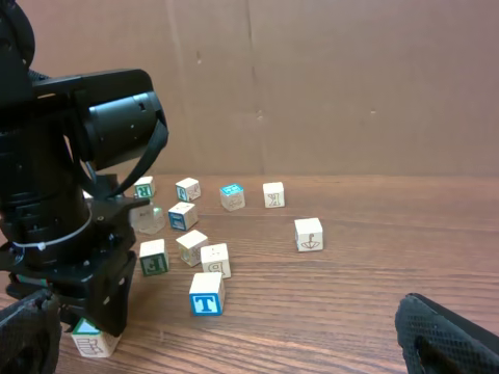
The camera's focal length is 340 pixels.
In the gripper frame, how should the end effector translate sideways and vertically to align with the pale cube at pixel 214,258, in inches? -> left: 1.0, then down: 6.3
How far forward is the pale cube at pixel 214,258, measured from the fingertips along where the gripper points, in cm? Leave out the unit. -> 24.0
